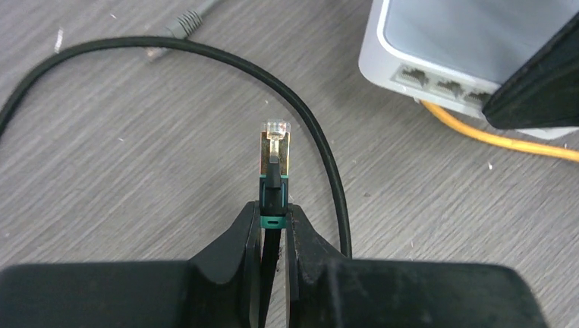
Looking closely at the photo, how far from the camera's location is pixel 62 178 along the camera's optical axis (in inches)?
7.94

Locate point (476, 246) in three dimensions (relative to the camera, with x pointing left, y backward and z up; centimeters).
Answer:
(-11.4, -20.2, -5.0)

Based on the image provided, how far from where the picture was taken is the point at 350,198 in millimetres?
204

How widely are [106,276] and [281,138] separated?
3.91 inches

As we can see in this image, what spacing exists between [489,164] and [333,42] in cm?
12.6

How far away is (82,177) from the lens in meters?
0.202

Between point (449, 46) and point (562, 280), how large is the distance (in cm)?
16.7

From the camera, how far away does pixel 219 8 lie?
22.0 centimetres

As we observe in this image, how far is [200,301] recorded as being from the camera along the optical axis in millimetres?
41

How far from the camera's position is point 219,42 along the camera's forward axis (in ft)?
0.710

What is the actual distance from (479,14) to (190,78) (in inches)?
6.35

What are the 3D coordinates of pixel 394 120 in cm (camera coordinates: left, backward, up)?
(-6.6, -21.2, 2.8)

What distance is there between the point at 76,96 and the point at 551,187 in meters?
0.309

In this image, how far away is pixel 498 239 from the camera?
203mm

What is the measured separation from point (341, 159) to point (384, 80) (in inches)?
2.81

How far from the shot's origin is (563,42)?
10.5cm

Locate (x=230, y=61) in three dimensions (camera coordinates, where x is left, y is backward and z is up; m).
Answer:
(0.038, -0.211, 0.066)

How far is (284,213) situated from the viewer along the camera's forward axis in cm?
12.9
